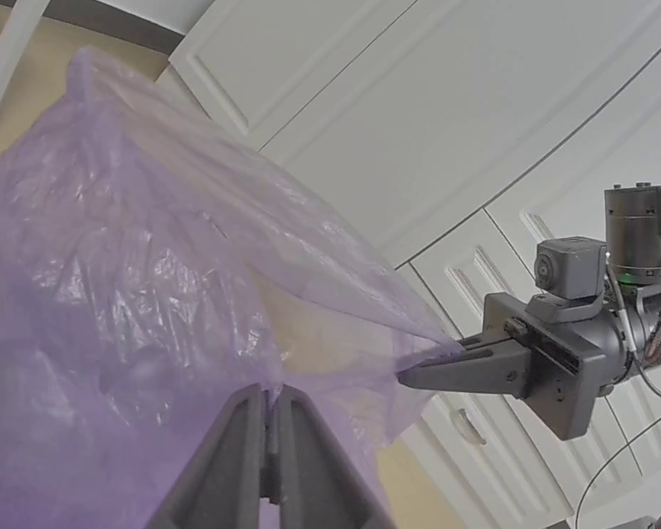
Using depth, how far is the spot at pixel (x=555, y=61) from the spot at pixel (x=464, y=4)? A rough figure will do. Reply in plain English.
As the crow flies, the spot at pixel (x=555, y=61) to the spot at pixel (x=464, y=4) is 21 centimetres.
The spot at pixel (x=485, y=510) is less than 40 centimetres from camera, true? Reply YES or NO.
NO
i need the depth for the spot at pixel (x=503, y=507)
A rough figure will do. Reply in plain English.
The spot at pixel (x=503, y=507) appears at a camera distance of 82 centimetres.
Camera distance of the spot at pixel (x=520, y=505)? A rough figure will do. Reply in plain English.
In camera coordinates, the spot at pixel (x=520, y=505) has a depth of 81 centimetres.
